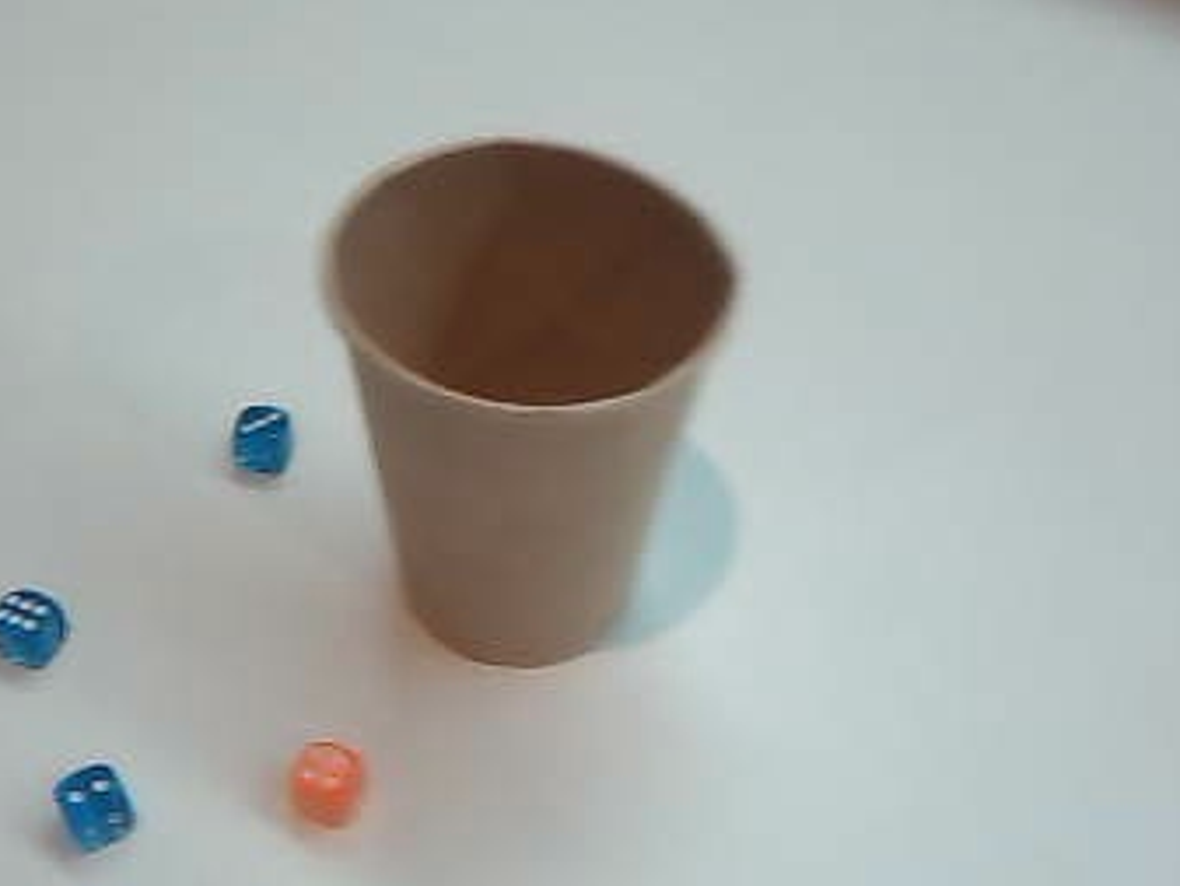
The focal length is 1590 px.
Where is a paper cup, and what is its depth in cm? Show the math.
Position in the image: (523, 299)
Endpoints: (413, 604), (572, 147)
Size in the image = √((572 − 413)² + (604 − 147)²) = 484 px
Physical size ≈ 10.0 cm
Distance from the camera = focal length × physical size ÷ size in the image = 1590 × 10.0 ÷ 484 = 32.9 cm
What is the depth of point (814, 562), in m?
0.361
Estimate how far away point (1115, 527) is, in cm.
37.1
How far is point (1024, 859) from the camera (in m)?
0.313
